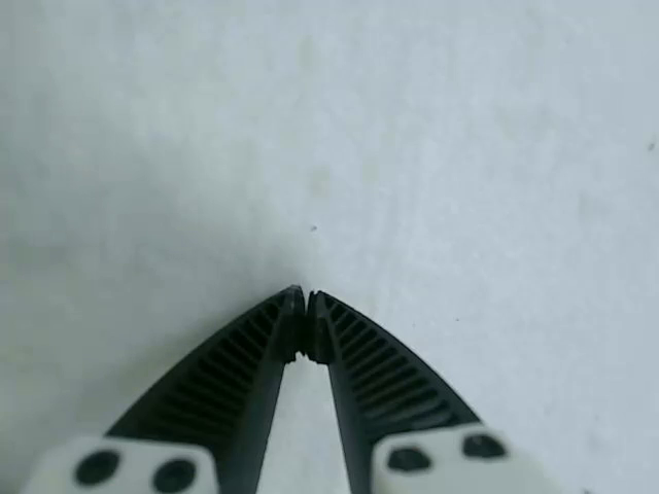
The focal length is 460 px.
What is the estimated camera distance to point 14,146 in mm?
122

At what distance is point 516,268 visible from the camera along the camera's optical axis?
17.9 cm

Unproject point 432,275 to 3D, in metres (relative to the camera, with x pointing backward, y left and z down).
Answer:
(-0.167, -0.033, 0.010)

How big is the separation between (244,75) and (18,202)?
7.1 cm

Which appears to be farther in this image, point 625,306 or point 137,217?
point 625,306

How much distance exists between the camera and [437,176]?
6.42 inches

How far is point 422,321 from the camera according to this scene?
0.551 feet

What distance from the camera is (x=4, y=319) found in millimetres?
125

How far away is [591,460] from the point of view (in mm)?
206

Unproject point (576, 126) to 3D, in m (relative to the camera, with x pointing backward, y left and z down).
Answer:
(-0.179, -0.091, -0.047)

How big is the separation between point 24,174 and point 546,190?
0.564ft

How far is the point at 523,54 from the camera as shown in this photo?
167mm

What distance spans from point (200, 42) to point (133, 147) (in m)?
0.036

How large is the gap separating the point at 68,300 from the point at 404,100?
11.9 centimetres

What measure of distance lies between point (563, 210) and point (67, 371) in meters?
0.179

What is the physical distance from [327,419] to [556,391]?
100 millimetres

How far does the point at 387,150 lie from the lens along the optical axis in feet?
0.512

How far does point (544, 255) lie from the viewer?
0.599ft

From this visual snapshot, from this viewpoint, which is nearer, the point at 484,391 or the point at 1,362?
the point at 1,362

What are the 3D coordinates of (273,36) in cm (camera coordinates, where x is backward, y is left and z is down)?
(-13.8, 2.0, -6.2)
